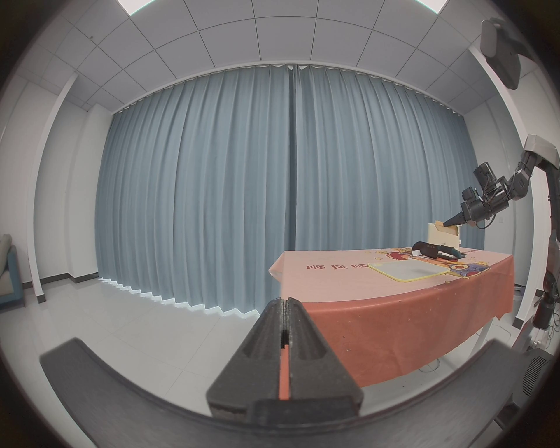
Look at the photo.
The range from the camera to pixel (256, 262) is 4.4 ft.
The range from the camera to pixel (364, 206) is 4.3 ft.
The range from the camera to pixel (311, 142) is 4.3 ft.
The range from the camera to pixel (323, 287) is 1.1 ft.
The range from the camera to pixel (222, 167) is 4.3 ft.
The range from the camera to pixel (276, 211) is 4.3 ft.
